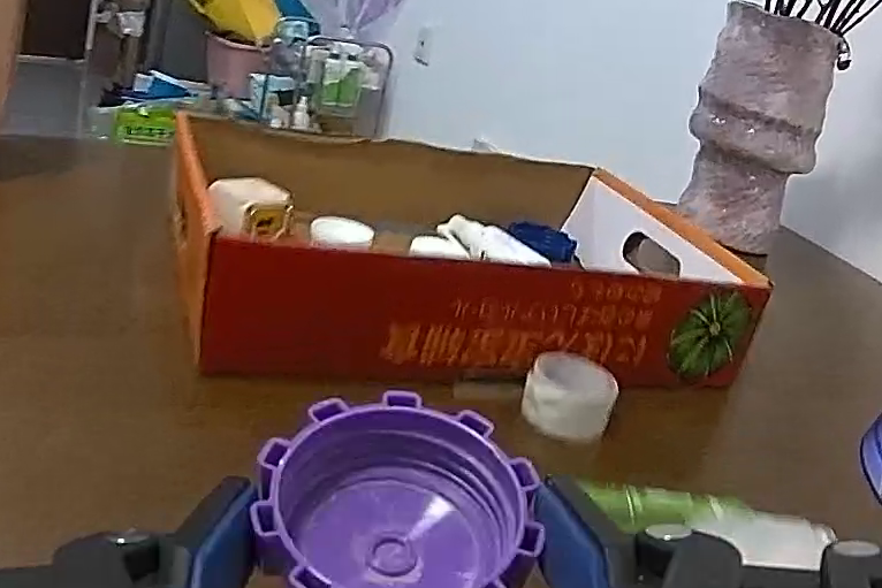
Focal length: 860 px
- Seen from the camera, does the purple notched cap @ column 401, row 525 have to move closer or farther to get over to the translucent tape roll @ column 568, row 395?
- farther
- The translucent tape roll @ column 568, row 395 is fixed in place; which horizontal direction should the purple notched cap @ column 401, row 525 be shifted to reach it?
- right
- Given the red cardboard box @ column 464, row 329, is the purple notched cap @ column 401, row 525 down or up from it in the picture?
- down
- I need to know whether the translucent tape roll @ column 568, row 395 is narrow enough for fingers that open to 30 mm. Is it? (yes/no)
- no
- camera frame: the location of the red cardboard box @ column 464, row 329 relative to the translucent tape roll @ column 568, row 395, as left/right, up/down, forward/back distances? (in millimetres)
- left 47 mm; up 30 mm; forward 20 mm
